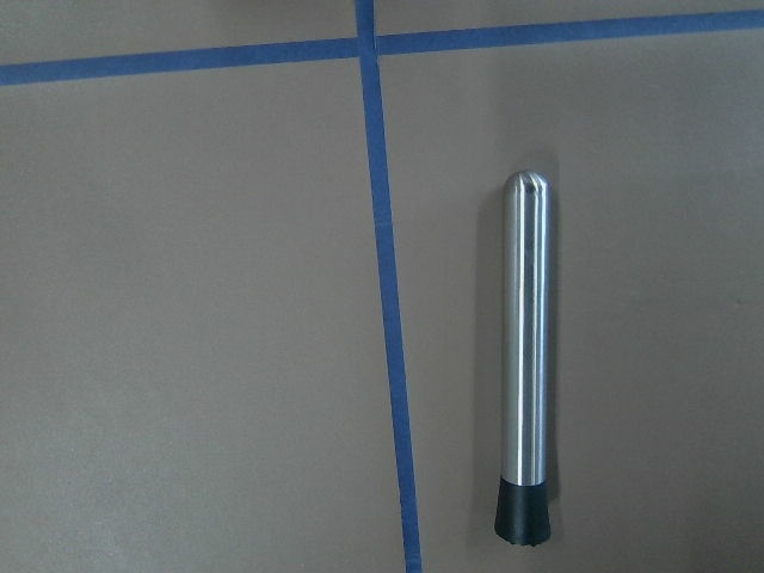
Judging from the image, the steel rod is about 20.9 cm long.
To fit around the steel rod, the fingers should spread 2.7 cm.
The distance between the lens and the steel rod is 30.7 cm.
